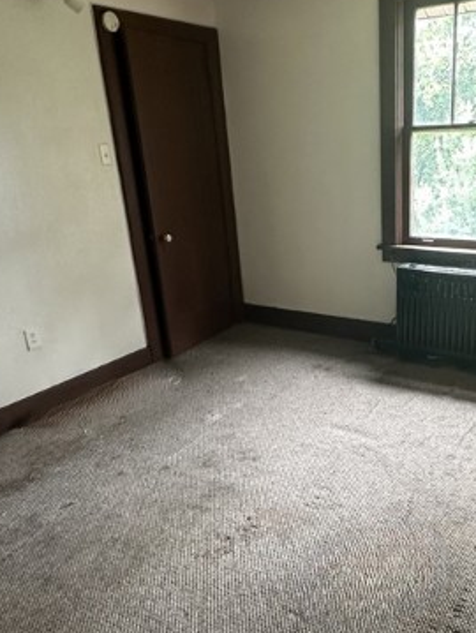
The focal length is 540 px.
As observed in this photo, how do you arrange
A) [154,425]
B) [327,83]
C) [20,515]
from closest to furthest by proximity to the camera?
[20,515]
[154,425]
[327,83]

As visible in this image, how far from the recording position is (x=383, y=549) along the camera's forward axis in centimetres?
188

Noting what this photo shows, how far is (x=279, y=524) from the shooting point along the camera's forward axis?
2.09 m

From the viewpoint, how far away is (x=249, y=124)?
4.02 m

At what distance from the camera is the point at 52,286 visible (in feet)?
11.0

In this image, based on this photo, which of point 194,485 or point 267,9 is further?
point 267,9

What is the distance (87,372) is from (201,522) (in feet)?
5.32

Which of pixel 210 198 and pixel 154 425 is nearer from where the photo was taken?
pixel 154 425

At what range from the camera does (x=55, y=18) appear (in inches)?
126

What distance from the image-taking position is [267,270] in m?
4.31

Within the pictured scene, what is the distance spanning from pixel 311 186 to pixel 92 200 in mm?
1440

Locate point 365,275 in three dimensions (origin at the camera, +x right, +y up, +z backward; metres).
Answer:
(0.93, 0.28, -3.74)

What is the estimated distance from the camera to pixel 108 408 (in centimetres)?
329

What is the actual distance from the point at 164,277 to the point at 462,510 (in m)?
2.53

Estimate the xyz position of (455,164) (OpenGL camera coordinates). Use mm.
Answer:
(1366, 939, -3189)

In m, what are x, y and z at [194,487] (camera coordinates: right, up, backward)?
(-0.17, -0.76, -2.41)

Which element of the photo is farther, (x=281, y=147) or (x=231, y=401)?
(x=281, y=147)

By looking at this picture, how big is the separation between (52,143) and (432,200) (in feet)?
7.40

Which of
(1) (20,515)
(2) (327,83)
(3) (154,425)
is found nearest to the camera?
(1) (20,515)

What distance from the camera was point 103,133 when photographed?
11.4ft

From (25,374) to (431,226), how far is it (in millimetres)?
2593

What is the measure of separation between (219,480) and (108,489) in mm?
488

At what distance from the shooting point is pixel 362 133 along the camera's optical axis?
3.48m
